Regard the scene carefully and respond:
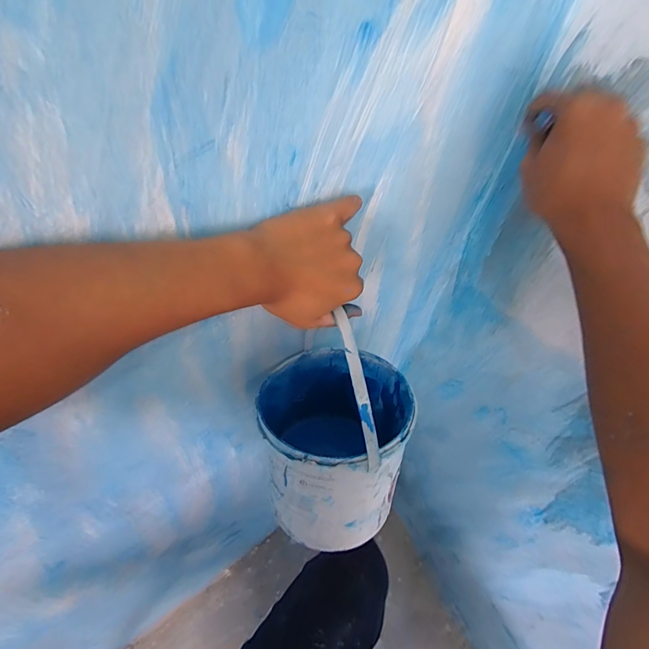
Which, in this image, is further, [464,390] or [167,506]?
[464,390]

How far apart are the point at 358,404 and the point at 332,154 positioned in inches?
8.74

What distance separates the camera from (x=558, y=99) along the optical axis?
29.6 cm

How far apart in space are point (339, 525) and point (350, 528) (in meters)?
0.018

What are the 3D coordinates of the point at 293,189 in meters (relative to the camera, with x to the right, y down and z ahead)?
(-0.026, -0.114, 0.312)

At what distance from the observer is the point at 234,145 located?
0.255 metres

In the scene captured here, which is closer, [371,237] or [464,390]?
[371,237]

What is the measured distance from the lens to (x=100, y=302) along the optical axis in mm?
206

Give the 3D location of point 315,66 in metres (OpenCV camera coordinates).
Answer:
(-0.006, -0.178, 0.255)

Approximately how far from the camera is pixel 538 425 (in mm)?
550

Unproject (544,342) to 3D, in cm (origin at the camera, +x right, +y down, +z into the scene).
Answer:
(30.0, 2.4, 50.6)

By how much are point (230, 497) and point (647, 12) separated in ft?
2.661

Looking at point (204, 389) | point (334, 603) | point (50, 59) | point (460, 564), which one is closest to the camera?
point (50, 59)

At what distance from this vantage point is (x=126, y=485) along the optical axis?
0.426 m

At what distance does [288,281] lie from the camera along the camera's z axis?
299 mm

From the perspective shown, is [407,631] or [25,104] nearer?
[25,104]

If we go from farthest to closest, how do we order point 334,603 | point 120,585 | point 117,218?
point 120,585 > point 334,603 > point 117,218

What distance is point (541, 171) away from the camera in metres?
0.305

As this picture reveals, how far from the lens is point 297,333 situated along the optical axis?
455 millimetres

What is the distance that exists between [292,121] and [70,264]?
0.177 meters

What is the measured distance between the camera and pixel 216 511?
656 mm

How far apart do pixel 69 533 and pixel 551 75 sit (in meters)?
0.736

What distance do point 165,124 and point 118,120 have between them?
0.083 ft
